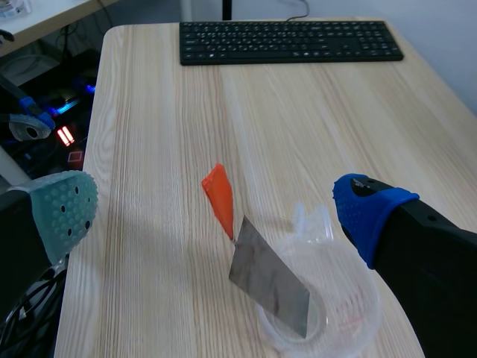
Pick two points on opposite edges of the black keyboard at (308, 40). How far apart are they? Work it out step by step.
Actual size ≈ 41.8 cm
Opposite edges: (179, 44), (393, 39)
Size in pixels = √((393 − 179)² + (44 − 39)²) = 214 px
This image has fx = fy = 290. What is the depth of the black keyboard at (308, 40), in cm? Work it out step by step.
Depth = focal length × actual size / size in pixels = 290 × 41.8 / 214 = 56.6 cm
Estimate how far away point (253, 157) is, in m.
0.399
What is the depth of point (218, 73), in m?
0.503
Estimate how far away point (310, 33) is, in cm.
56.8
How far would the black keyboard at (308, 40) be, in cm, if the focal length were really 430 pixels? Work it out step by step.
Depth = focal length × actual size / size in pixels = 430 × 41.8 / 214 = 84.0 cm
